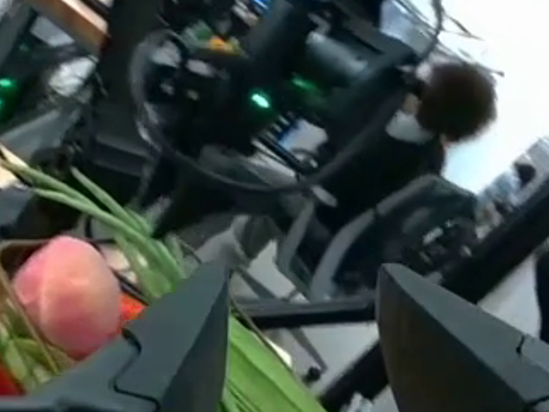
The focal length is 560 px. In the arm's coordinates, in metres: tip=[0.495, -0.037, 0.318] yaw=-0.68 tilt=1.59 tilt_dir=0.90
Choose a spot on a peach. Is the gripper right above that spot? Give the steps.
Peach: at (67, 293)
Going straight down, the gripper lands: below the picture
Offset right in the picture ≈ -0.032 m
Offset up in the picture ≈ 0.218 m
Picture right, in the arm's axes = (cos(yaw), sin(yaw)) = (cos(-0.68), sin(-0.68)) = (0.778, -0.629)
Picture up, in the arm's axes = (-sin(yaw), cos(yaw)) = (0.629, 0.778)
Move = offset right × picture right + offset up × picture up = -0.032 × (0.778, -0.629) + 0.218 × (0.629, 0.778) = (0.112, 0.190) m
New position = tip + move = (0.495, -0.037) + (0.112, 0.190) = (0.607, 0.153) m
Length of the move = √(0.112² + 0.190²) = 0.221 m
Lined up (within 0.02 m)? 0.221 ≥ 0.02, so no
